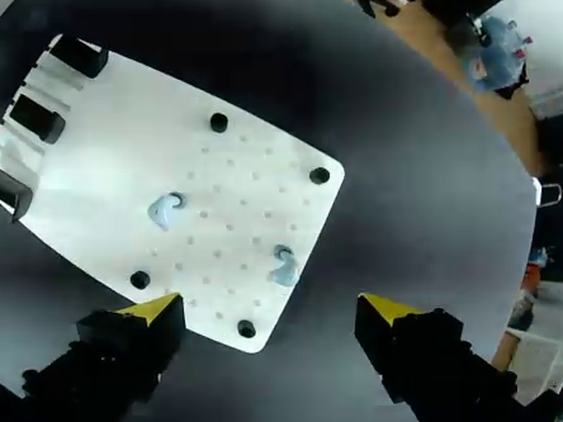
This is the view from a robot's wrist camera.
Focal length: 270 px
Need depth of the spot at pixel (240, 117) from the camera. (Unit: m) 0.185
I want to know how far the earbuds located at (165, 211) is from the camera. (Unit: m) 0.147
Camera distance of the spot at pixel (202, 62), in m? 0.184
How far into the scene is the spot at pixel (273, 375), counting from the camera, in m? 0.188
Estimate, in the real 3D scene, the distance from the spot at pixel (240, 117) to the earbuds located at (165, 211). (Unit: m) 0.087
